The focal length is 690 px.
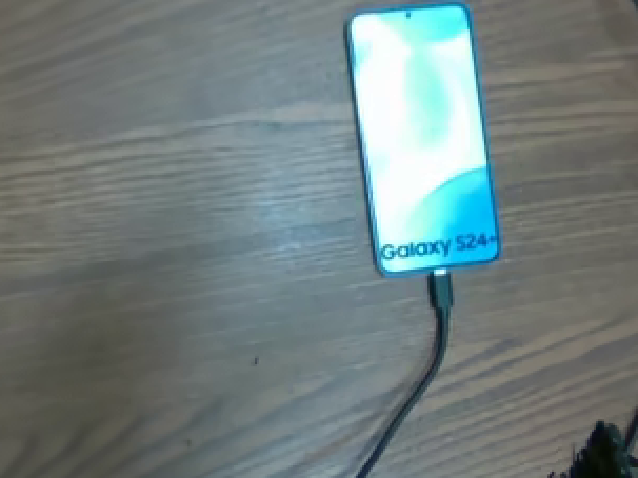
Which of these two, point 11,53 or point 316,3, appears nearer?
point 11,53

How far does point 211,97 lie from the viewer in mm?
404

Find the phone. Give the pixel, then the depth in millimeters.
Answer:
[426,140], 417 millimeters

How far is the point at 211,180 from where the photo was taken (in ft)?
1.322

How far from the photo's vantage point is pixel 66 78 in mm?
390

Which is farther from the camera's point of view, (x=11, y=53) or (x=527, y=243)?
(x=527, y=243)

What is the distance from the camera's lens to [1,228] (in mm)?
382

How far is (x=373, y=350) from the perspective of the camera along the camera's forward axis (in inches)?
16.40

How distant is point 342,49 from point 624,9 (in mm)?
183

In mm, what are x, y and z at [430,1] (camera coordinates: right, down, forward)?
(67, -146, 427)

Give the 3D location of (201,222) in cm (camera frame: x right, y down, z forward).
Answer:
(-7.0, -1.0, 40.1)

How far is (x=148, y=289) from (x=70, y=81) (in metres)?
0.131

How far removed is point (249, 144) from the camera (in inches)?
16.03

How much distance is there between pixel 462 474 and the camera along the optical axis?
0.423 m

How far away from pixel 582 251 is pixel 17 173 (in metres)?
0.345

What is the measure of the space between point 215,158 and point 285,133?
1.75 inches

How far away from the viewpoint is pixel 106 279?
392mm
